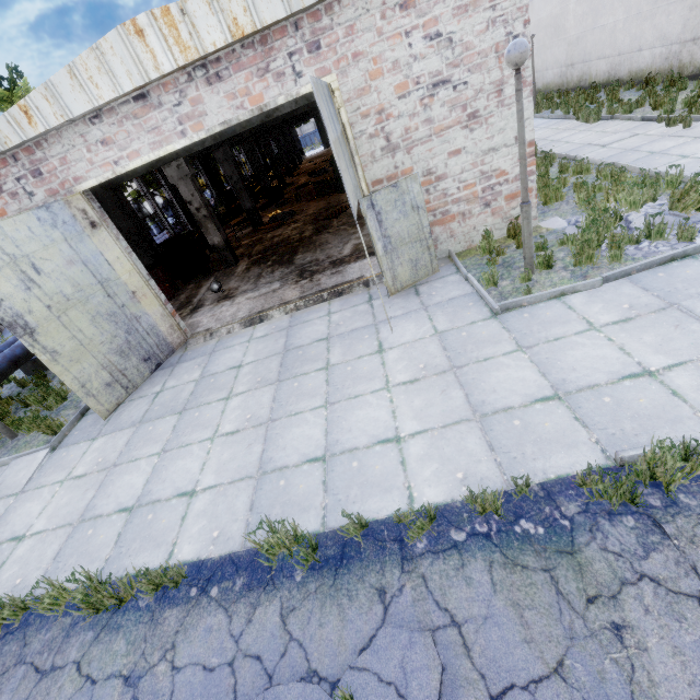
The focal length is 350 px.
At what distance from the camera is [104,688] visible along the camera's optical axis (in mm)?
3305

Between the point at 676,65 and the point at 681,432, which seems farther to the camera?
the point at 676,65

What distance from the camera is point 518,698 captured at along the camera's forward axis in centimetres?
238

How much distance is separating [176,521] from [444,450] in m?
3.61

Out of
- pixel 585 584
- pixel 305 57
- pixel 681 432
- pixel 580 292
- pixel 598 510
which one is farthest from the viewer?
pixel 305 57

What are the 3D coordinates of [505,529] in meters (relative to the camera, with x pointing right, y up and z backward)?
(1.44, -1.66, -3.24)

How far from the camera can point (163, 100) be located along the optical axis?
647 cm

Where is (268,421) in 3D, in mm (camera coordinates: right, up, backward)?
(-1313, -1155, -5641)

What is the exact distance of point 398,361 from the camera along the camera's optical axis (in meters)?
5.75

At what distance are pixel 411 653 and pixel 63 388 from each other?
36.5ft

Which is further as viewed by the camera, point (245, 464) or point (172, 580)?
point (245, 464)

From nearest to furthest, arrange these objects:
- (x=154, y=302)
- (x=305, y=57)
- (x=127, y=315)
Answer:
(x=305, y=57), (x=127, y=315), (x=154, y=302)

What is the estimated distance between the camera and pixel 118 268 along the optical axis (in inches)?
307

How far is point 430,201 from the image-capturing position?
764 cm

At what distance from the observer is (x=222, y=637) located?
3.32 metres

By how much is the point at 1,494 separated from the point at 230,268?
9577mm

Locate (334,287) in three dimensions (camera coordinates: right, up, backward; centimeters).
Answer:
(-40, 159, -886)

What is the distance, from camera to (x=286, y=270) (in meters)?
11.2

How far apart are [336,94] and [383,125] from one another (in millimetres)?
1026

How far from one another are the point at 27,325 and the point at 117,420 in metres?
2.37

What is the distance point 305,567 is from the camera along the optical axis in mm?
3533

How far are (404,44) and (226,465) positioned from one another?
767 centimetres

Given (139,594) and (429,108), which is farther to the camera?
(429,108)
